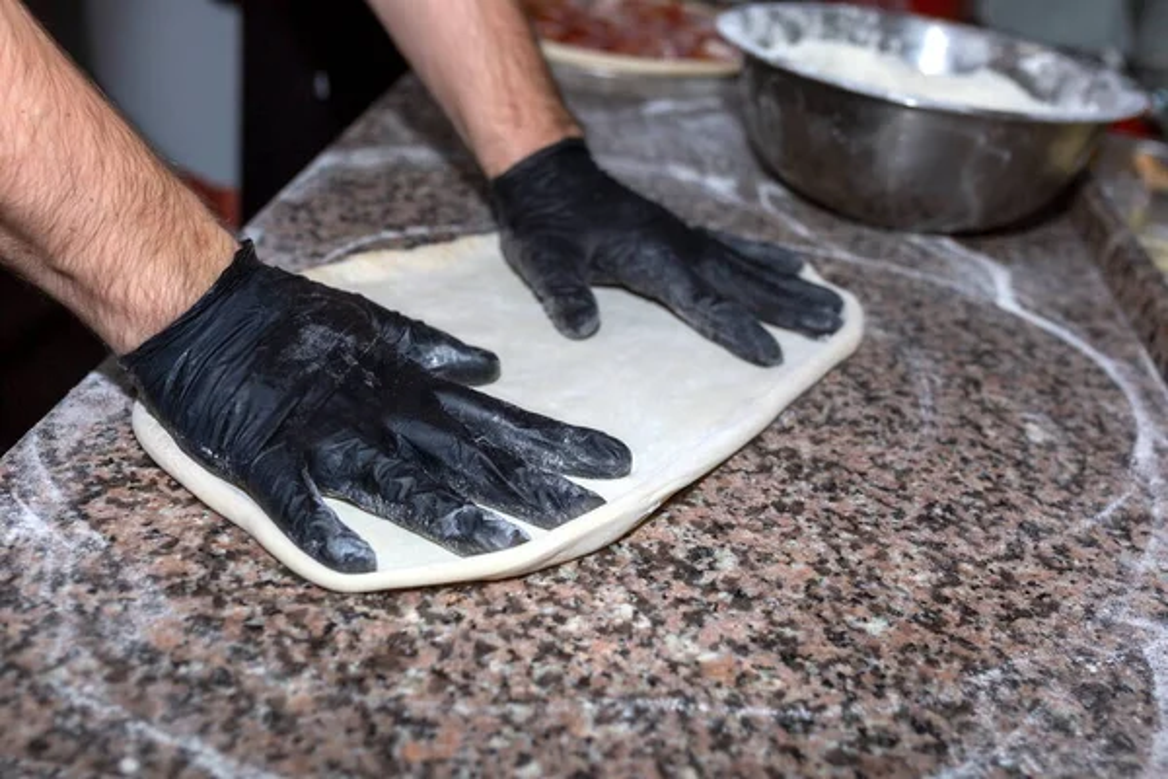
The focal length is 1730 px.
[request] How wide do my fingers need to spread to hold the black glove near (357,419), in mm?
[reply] 96 mm
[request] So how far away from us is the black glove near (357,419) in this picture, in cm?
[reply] 65.4 cm
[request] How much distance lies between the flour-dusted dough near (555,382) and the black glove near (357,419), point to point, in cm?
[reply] 11.5 cm
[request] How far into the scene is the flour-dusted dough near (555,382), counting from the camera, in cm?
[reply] 74.1 cm
